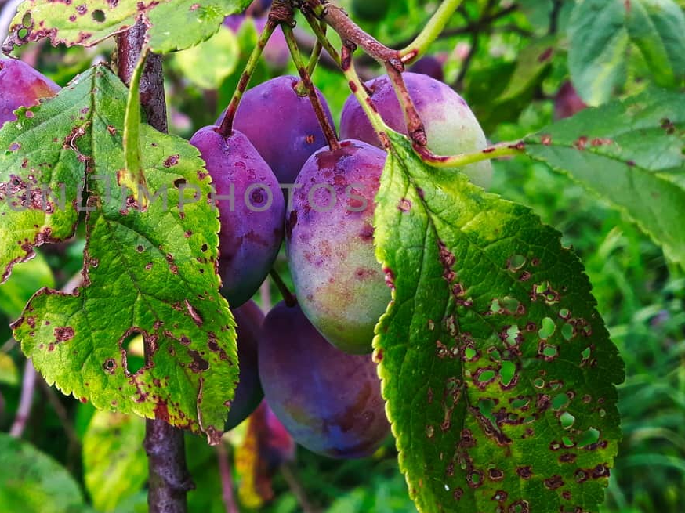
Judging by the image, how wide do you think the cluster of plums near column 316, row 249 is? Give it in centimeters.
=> approx. 5.8 centimeters
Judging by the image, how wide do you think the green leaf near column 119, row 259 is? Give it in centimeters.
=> approx. 4.4 centimeters
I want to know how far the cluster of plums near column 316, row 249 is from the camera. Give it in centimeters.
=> approx. 23.5 centimeters
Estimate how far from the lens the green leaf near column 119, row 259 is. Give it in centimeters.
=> approx. 22.0 centimeters
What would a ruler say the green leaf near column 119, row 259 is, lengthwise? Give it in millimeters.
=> approx. 73 millimeters
